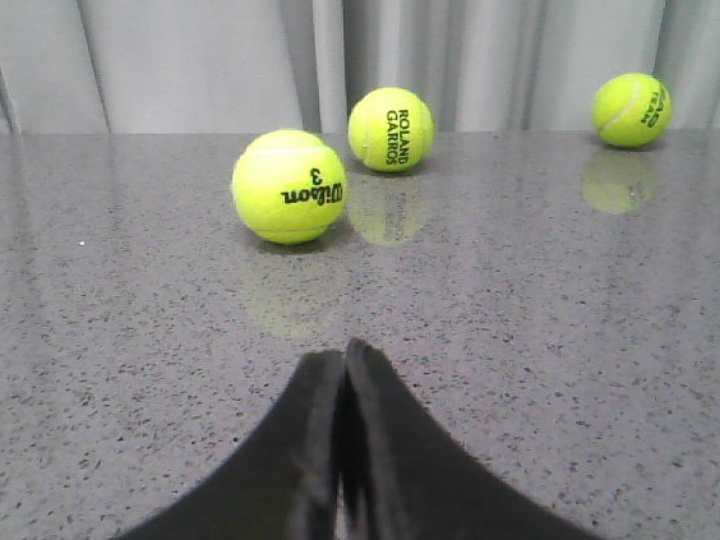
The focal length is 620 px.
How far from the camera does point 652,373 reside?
265 mm

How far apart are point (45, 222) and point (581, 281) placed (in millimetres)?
341

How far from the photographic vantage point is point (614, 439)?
9.03 inches

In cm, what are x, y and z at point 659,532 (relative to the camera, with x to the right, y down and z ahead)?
(8.9, 7.8, 19.3)

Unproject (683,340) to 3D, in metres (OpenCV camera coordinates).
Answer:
(0.145, 0.031, 0.288)

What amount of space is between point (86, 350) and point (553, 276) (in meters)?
0.239

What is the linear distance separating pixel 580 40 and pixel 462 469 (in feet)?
2.062

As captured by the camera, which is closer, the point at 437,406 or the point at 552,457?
the point at 552,457

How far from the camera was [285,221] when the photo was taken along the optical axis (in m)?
0.352

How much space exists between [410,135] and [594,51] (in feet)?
0.864

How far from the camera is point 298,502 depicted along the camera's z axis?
69 millimetres

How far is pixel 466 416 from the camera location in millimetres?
239

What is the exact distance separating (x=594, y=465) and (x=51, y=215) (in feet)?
1.232

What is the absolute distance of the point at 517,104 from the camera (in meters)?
0.652

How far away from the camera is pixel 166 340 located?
0.286m

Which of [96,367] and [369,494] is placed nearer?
[369,494]

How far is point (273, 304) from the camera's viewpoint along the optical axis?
1.036 ft

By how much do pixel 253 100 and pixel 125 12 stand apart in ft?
0.463

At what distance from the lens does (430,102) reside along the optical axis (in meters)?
0.646

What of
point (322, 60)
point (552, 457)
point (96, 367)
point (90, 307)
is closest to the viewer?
point (552, 457)

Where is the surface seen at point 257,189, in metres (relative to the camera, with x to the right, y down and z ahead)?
(-0.058, -0.045, 0.347)

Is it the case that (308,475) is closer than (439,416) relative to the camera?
Yes

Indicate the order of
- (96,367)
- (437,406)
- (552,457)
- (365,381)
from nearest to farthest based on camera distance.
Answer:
(365,381), (552,457), (437,406), (96,367)
